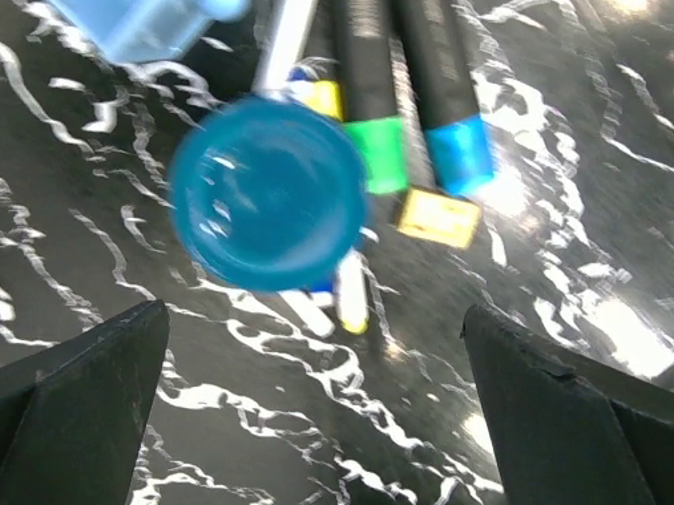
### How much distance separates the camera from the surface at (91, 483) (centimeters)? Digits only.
9.9

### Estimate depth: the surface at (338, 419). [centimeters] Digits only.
29.4

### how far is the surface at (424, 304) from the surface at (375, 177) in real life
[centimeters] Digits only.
7.9

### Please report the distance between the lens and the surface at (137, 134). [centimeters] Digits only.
23.4

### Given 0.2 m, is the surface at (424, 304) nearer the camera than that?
no

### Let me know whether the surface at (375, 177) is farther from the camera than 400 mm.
no

